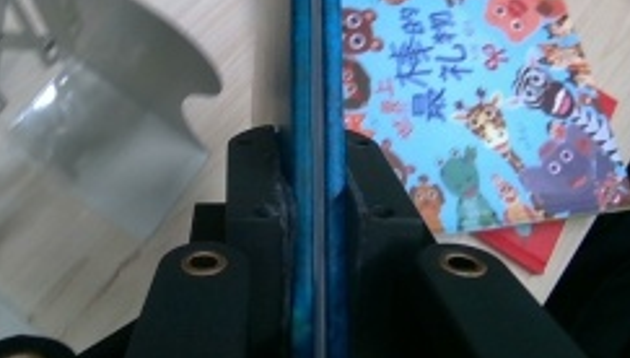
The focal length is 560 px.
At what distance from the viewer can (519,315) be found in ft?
0.215

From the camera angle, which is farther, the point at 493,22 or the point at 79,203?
the point at 493,22

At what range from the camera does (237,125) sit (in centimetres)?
44.2

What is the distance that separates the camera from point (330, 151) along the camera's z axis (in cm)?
8.6

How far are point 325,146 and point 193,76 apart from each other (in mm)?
248

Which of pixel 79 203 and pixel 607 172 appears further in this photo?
pixel 607 172

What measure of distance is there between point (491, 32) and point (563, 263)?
0.195 meters

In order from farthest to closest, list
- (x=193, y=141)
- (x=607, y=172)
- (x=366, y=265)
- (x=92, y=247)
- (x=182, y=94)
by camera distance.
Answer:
1. (x=607, y=172)
2. (x=193, y=141)
3. (x=92, y=247)
4. (x=182, y=94)
5. (x=366, y=265)

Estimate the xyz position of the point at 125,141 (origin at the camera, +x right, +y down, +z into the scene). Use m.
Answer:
(-0.145, -0.029, 0.417)

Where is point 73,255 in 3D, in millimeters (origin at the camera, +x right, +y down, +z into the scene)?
(-174, 55, 392)

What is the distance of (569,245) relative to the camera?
48.3 cm

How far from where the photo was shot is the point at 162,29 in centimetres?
28.1

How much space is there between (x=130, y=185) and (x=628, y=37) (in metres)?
0.468

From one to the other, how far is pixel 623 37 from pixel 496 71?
0.540 ft

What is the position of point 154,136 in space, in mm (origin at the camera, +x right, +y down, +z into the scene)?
(-125, -33, 424)

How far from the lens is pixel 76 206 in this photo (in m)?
0.400

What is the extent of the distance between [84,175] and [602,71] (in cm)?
45.8

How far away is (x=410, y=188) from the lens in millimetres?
427

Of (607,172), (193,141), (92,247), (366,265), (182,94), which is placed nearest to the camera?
(366,265)

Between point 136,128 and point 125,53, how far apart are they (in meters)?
0.090

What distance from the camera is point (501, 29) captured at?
47.9cm

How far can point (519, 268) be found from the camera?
18.42 inches

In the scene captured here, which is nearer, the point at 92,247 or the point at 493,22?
the point at 92,247
